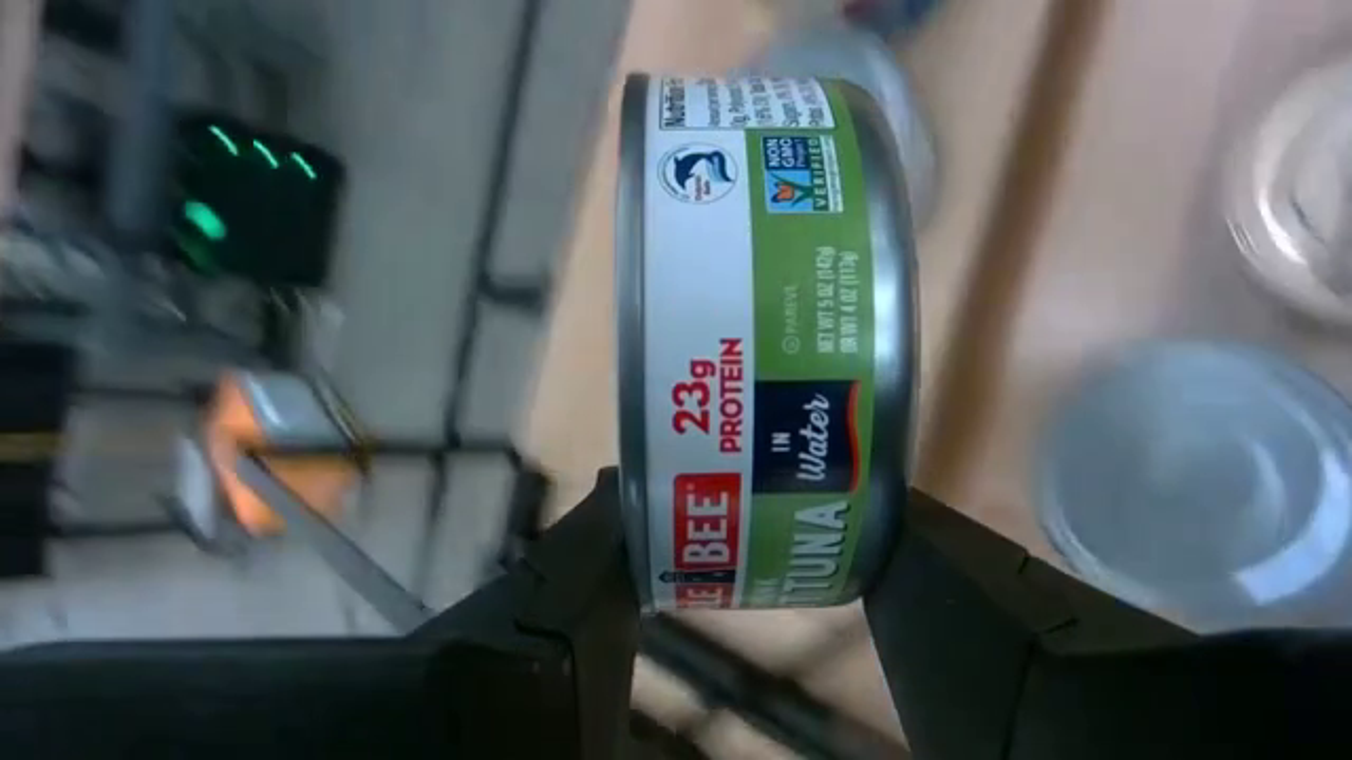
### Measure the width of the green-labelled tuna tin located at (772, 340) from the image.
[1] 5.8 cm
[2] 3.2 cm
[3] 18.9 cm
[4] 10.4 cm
2

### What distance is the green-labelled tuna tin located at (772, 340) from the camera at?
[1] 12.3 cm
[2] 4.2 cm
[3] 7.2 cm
3

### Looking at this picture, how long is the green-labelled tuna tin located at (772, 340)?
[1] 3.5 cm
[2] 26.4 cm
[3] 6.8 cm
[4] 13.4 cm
3

